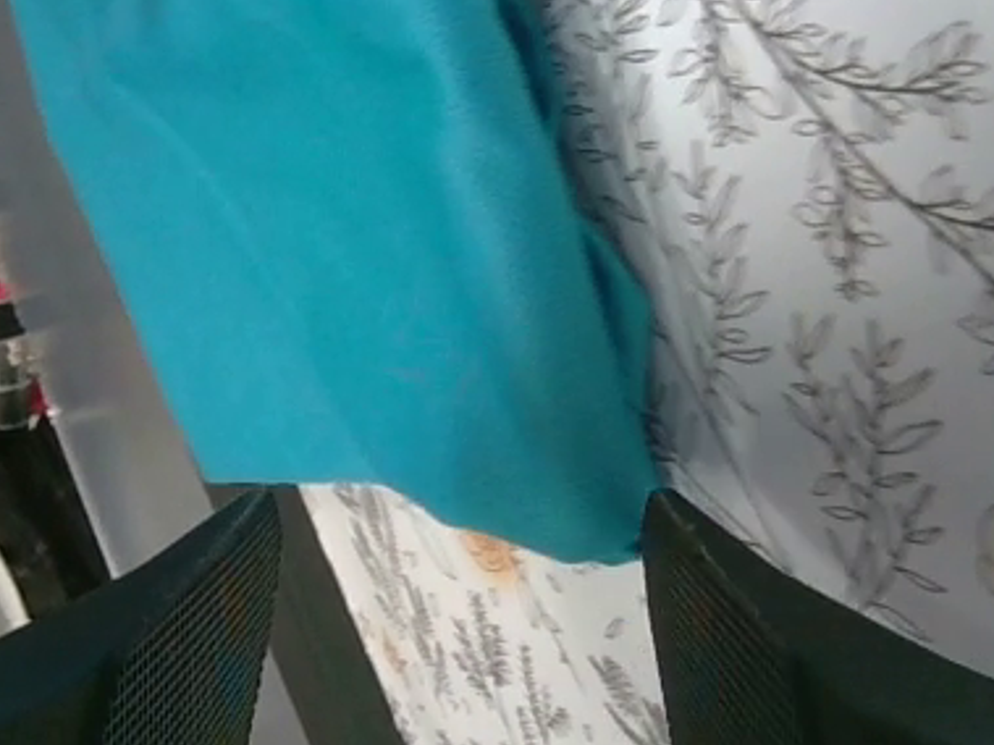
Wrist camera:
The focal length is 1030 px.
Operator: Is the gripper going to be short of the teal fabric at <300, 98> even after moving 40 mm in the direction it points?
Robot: yep
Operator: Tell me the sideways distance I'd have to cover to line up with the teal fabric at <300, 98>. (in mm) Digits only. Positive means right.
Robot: -30
